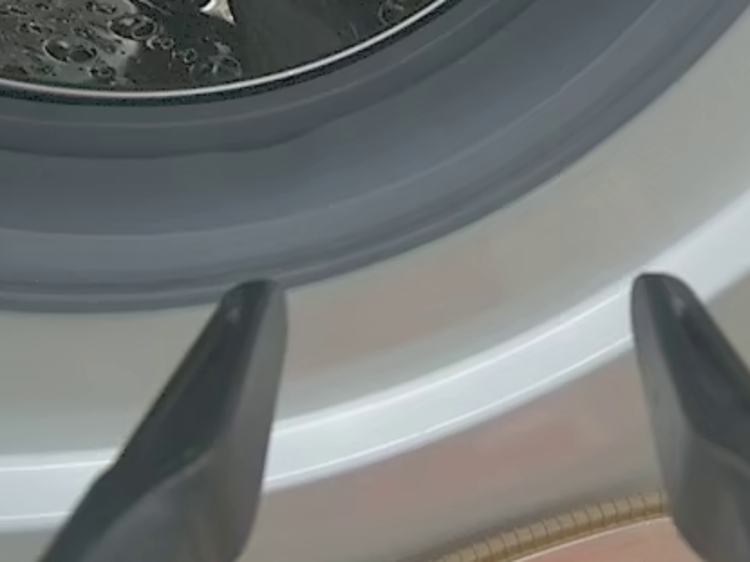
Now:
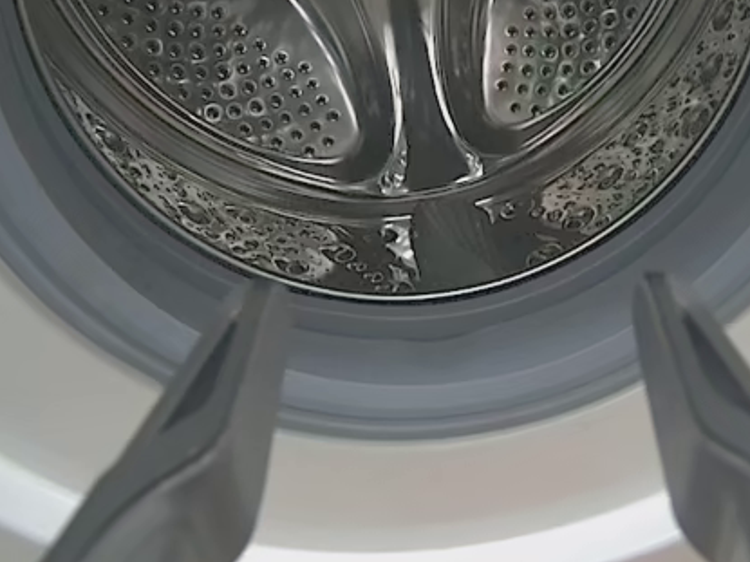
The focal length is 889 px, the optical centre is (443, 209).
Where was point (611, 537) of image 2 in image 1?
[525, 366]
